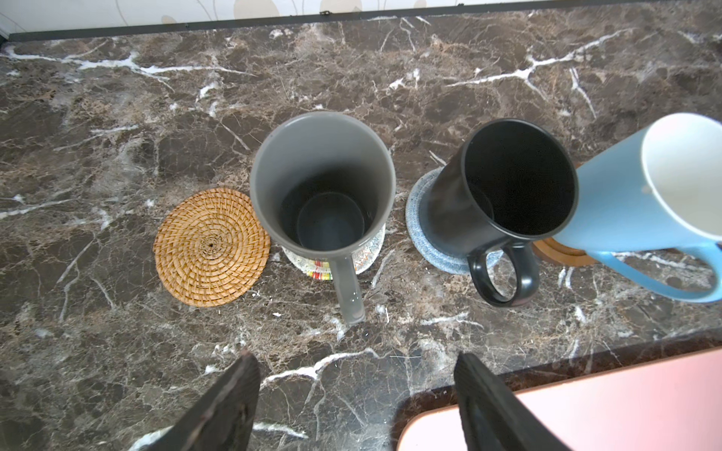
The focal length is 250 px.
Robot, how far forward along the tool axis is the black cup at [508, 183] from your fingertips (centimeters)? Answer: 15.4 centimeters
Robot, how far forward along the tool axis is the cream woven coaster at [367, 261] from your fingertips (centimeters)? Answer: 14.4 centimeters
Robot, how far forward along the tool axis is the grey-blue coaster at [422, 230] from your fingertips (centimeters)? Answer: 16.4 centimeters
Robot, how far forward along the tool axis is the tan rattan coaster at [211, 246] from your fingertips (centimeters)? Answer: 15.0 centimeters
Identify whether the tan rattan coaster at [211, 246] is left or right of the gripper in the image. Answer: left
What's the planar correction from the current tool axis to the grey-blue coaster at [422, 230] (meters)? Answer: right 0.068 meters and down 0.030 meters
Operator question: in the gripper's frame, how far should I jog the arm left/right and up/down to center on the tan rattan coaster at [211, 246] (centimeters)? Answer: left 13.9 centimeters and down 3.8 centimeters
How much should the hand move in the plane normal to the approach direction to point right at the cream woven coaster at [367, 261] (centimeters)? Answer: right 1.2 centimeters and down 5.1 centimeters
